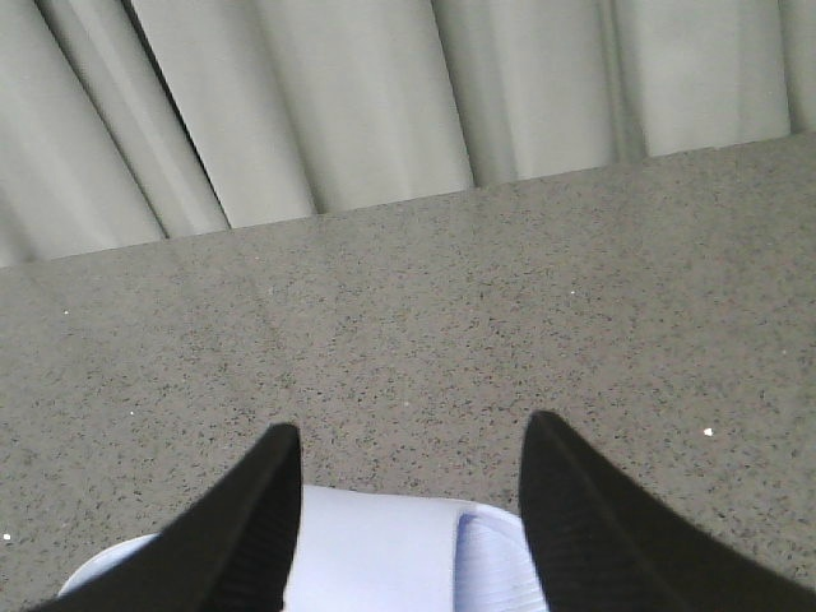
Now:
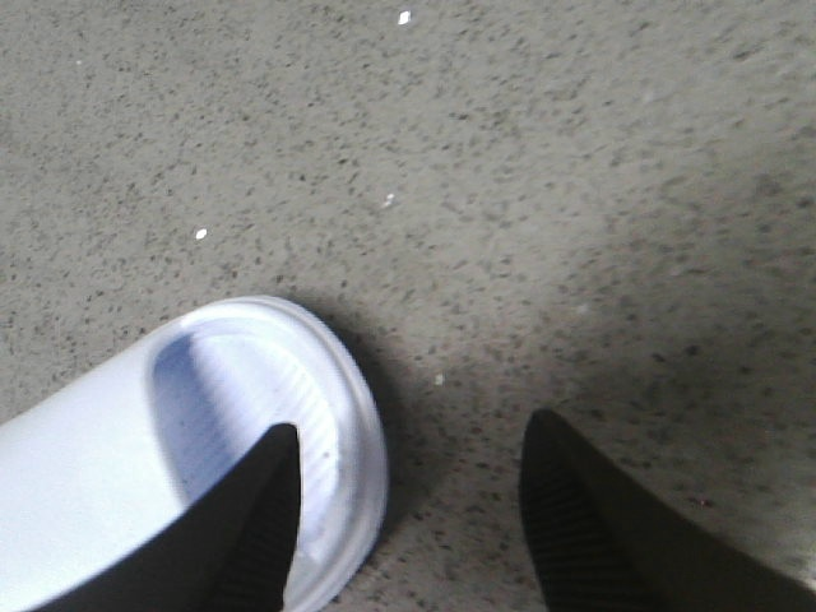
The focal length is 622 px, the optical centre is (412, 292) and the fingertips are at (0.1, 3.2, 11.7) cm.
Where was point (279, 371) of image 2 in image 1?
[524, 576]
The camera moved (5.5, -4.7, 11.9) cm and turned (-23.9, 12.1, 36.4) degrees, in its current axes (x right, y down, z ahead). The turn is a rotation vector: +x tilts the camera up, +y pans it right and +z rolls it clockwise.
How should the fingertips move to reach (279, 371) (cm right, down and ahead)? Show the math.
In image 1: (524, 576)
Lens distortion: small
Without the rotation = (524, 576) rotated by (23.9, -12.1, -36.4) degrees = (450, 241)
Disparity in x = 450 - 279 = 171 px
Pixels from centre = 450 - 412 = 38 px
Depth = (focal length * move right - pixels from centre * move ahead) / disparity = (622 * 5.5 - 38 * 11.9) / 171 = (3421 - 452.2) / 171 = 2968.8 / 171 = 17.4 cm
Right of the camera = (x - centre x) * depth / focal length = (279 - 412) * 17.4 / 622 = -3.7 cm
Down from the camera = (y - centre y) * depth / focal length = (371 - 292) * 17.4 / 622 = 2.2 cm
Offset = (right, down, depth) - fingertips = (-3.7, 2.2, 17.4) - (0.1, 3.2, 11.7) = (-3.8, -1.0, 5.7) cm
Is that point where the fingertips would close? no
